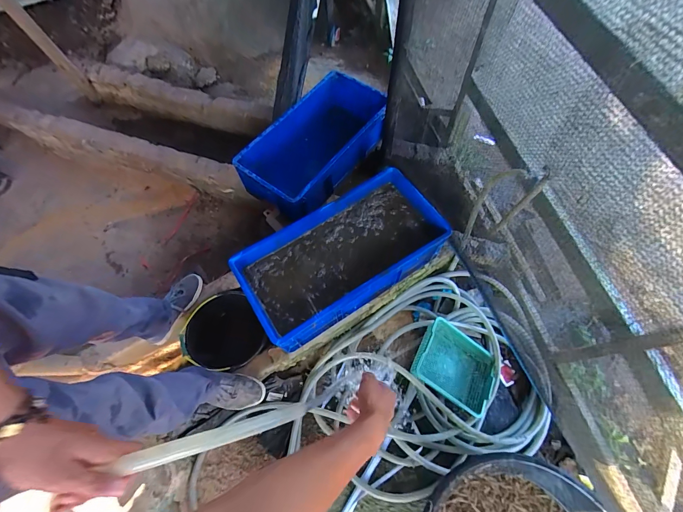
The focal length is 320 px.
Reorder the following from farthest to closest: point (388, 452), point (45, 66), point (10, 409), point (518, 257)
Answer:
point (45, 66) > point (518, 257) > point (388, 452) > point (10, 409)

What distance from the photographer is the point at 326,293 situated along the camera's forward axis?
103.8 cm

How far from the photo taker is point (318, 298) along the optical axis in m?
1.03

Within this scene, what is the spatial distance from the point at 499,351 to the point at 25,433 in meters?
1.30

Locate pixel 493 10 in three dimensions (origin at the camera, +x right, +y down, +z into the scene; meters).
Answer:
(0.470, -0.758, 0.978)

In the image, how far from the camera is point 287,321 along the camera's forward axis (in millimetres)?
1013

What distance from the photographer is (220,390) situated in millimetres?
975

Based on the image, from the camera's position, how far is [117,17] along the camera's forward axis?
197.5cm

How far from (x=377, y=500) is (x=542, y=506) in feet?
1.52

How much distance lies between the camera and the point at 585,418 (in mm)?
1080

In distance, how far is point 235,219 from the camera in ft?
5.00

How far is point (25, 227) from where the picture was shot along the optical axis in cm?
148.0

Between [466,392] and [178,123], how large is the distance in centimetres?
193.2

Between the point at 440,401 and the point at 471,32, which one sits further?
the point at 471,32

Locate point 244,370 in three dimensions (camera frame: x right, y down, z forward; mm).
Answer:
(-322, 381, 1050)

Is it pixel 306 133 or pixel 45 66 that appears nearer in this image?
pixel 306 133

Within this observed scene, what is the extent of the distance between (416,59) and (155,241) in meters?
1.62

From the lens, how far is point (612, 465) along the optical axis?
103.2 cm

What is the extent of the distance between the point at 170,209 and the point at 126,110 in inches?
27.04

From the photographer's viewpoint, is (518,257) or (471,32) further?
(471,32)

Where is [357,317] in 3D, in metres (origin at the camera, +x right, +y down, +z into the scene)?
(0.058, 0.226, 1.162)

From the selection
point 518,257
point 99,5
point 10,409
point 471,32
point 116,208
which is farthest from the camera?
point 99,5

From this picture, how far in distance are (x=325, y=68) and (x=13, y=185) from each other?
5.827ft
